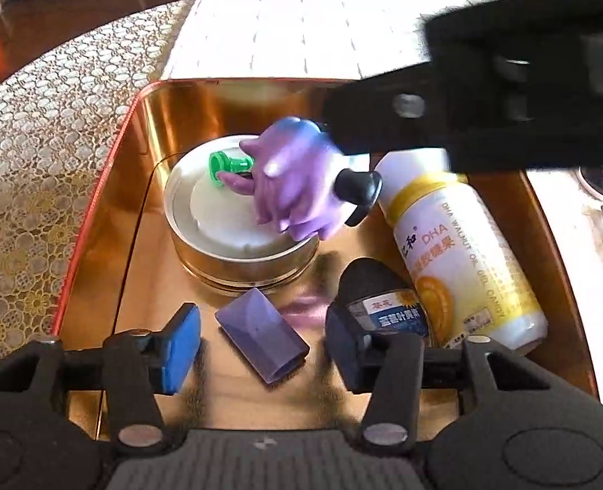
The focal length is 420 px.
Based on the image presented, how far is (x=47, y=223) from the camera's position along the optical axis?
0.216 m

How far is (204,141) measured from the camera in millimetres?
219

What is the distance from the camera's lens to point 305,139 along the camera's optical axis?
0.146m

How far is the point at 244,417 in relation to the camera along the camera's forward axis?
16.0 centimetres

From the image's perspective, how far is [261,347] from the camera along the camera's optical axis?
0.518 ft

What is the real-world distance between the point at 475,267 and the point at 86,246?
0.144m

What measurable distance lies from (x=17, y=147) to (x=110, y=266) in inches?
6.90

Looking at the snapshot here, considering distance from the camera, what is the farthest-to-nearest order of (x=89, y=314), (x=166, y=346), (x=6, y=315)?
1. (x=6, y=315)
2. (x=89, y=314)
3. (x=166, y=346)

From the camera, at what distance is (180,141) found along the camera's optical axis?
0.218m

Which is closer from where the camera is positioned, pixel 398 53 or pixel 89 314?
pixel 89 314

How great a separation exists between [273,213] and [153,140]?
0.095m

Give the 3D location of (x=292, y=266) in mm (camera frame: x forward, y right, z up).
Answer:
(179, -4, -9)

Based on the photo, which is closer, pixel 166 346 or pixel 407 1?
pixel 166 346

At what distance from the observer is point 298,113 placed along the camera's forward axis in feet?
0.688

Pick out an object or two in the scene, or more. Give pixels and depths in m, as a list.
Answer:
- purple block [263, 338]: 0.160 m
- yellow label [463, 254]: 0.152 m
- red tin box [84, 265]: 0.137 m
- white lid [224, 226]: 0.177 m
- blue label [380, 304]: 0.162 m

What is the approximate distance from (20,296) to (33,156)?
11.6 centimetres

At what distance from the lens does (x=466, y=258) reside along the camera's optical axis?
15.1cm

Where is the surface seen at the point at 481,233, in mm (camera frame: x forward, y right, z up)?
(157, 72, 4)
